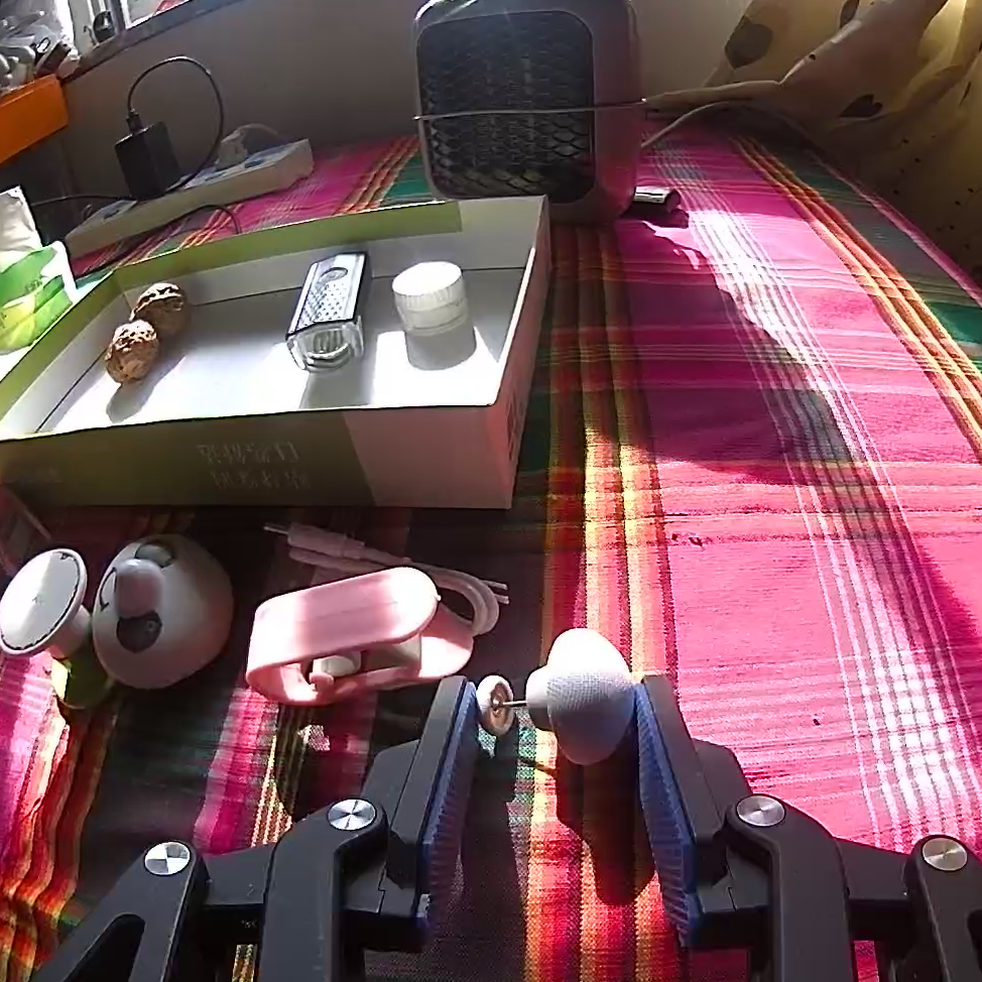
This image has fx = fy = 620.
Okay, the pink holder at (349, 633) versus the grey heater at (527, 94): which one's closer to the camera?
the pink holder

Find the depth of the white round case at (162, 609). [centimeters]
13.2 centimeters

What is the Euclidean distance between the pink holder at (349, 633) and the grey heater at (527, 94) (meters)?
0.251 meters

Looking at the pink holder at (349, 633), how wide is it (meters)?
0.026 meters

